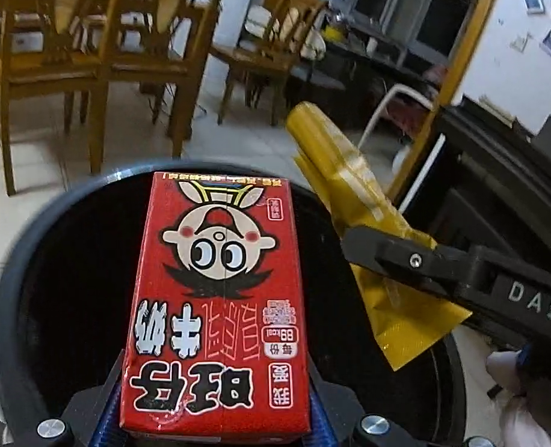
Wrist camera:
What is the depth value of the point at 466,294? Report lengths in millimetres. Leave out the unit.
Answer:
142
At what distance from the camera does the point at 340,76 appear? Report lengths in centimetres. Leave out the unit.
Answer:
288.0
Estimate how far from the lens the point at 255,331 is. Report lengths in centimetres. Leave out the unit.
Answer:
10.0
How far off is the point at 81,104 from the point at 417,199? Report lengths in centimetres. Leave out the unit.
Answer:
191.3
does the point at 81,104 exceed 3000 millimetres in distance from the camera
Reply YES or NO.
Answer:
NO
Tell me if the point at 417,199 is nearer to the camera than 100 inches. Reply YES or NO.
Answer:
YES
